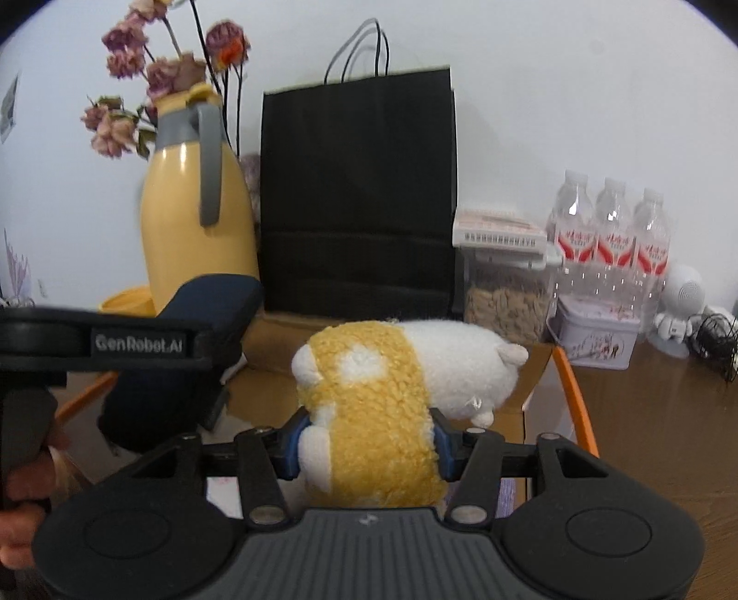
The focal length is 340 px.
Can you measure the spot at pixel (108, 291) to the spot at pixel (446, 184)?
A: 96.4 centimeters B: 172.9 centimeters
=> A
Not the pixel distance, the real one: how far is the spot at pixel (228, 213) from the spot at pixel (361, 282)?
A: 18.3 centimeters B: 8.7 centimeters
=> A
How far from the camera would you say the spot at pixel (108, 291) is?
A: 78.9 centimeters B: 44.7 centimeters
=> A
At what distance from the camera does the spot at pixel (318, 99) appear?
A: 35.4 centimeters B: 59.1 centimeters
=> A
Estimate how far from the lens the spot at pixel (361, 282) is.
A: 42.5 centimeters B: 74.3 centimeters
=> A
Report the point-to-point distance between the spot at pixel (132, 148) and the spot at pixel (318, 99).
A: 16.9 centimeters B: 28.8 centimeters
=> B
